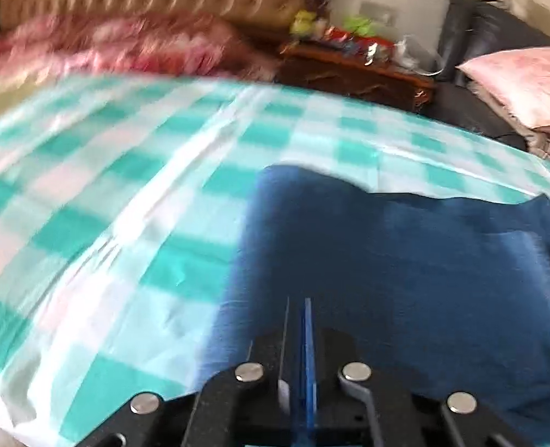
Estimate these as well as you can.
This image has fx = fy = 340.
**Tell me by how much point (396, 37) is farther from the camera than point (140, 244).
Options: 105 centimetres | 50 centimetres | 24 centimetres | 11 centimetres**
105 centimetres

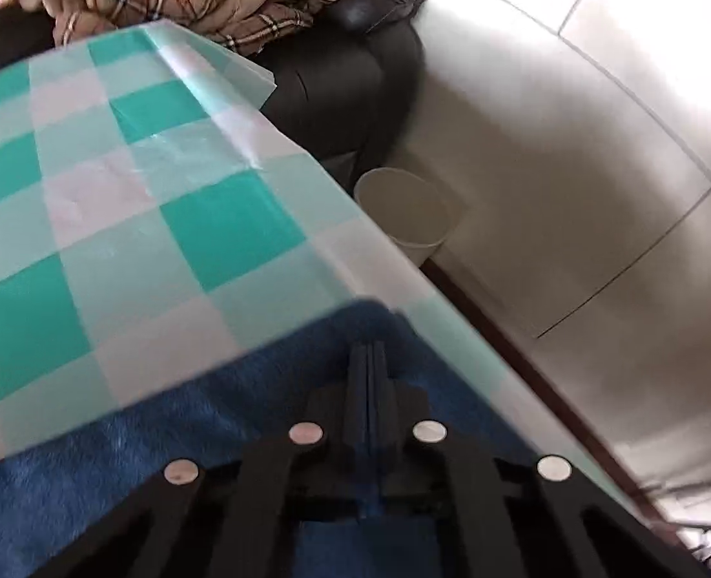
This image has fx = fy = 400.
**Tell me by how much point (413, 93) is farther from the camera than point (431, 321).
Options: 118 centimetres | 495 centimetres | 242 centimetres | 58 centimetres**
58 centimetres

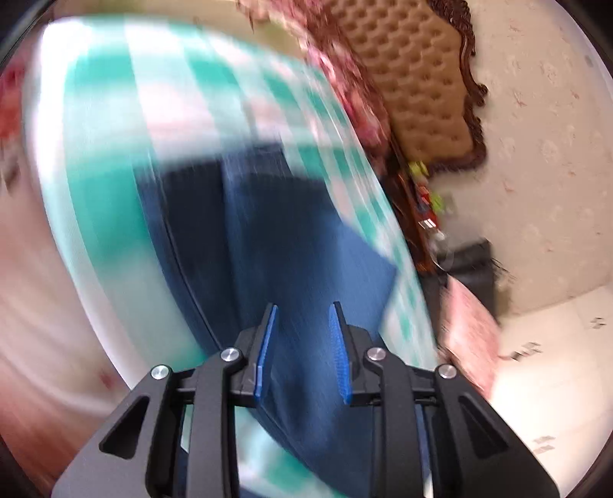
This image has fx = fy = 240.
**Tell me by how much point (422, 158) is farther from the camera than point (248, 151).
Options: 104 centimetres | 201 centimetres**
104 centimetres

